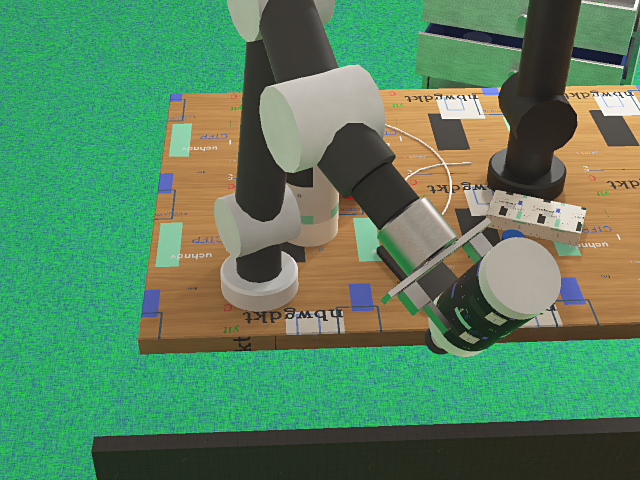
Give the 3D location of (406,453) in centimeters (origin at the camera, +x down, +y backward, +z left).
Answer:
(21.9, -100.6, -8.9)

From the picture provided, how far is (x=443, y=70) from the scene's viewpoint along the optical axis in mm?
2676

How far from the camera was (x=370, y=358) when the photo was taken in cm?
245.5

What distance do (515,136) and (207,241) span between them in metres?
0.48

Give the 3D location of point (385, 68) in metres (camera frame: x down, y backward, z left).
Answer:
(-0.646, -3.689, -0.247)

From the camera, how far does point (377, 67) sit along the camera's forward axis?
369.5cm

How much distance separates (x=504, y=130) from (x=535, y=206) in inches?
10.23

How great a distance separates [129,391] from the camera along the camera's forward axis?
7.733 ft

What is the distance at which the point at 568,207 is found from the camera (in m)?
1.46

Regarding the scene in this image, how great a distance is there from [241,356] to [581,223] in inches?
48.01

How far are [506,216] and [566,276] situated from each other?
132mm

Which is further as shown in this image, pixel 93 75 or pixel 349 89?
pixel 93 75

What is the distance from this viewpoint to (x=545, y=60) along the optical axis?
1.39 m

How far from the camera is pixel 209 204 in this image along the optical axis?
1501mm

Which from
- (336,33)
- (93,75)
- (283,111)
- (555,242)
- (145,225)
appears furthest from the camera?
(336,33)

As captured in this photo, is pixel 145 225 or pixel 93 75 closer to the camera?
pixel 145 225

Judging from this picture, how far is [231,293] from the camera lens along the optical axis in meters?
1.30
